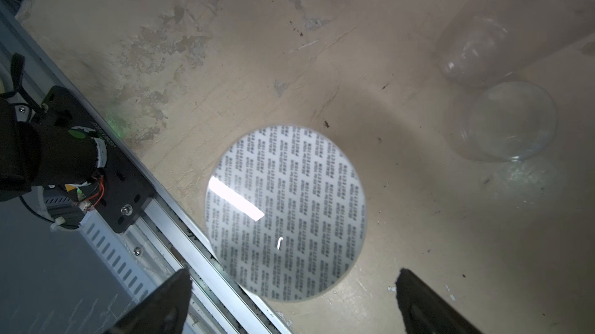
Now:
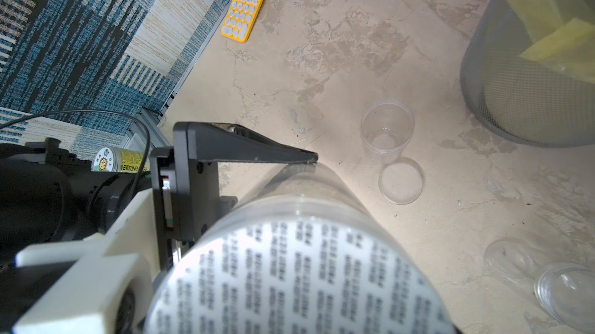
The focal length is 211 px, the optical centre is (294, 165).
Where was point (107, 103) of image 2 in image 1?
out of view
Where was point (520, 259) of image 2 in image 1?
out of view
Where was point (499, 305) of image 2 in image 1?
out of view
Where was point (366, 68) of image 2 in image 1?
out of view
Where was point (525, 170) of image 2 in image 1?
out of view
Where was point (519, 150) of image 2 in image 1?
out of view
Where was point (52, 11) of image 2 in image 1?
out of view
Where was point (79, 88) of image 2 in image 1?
out of view
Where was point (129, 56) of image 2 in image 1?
out of view
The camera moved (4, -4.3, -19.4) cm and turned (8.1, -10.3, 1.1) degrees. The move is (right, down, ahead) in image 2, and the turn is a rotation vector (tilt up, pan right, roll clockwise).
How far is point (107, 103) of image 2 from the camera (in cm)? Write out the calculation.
Match in image 1: out of view, so can't triangulate
Depth by eye: about 55.1 cm
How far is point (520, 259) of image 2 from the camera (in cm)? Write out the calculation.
Match in image 1: out of view, so can't triangulate
Depth by eye: about 28.8 cm
